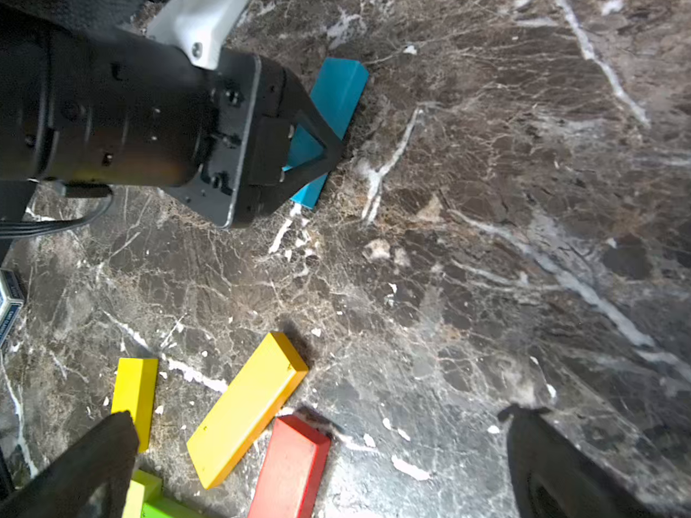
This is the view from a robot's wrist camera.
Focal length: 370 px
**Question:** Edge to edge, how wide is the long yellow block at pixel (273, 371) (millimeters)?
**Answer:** Approximately 33 millimeters.

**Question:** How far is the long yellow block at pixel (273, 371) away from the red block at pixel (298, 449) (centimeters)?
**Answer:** Approximately 4.0 centimeters.

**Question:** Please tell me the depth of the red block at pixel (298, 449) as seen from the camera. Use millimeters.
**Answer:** Approximately 194 millimeters.

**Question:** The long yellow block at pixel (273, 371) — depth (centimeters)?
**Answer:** Approximately 21.4 centimeters.

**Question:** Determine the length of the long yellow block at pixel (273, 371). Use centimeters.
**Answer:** Approximately 9.4 centimeters.

